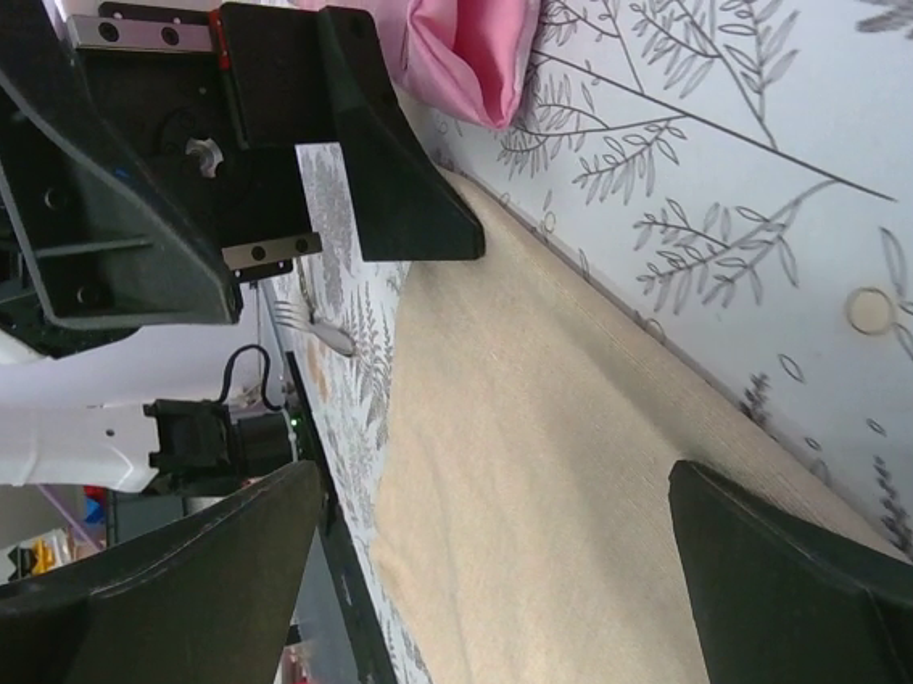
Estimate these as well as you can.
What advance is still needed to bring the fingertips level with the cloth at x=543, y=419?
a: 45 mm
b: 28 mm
a
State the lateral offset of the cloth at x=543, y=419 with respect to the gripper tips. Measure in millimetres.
right by 15 mm
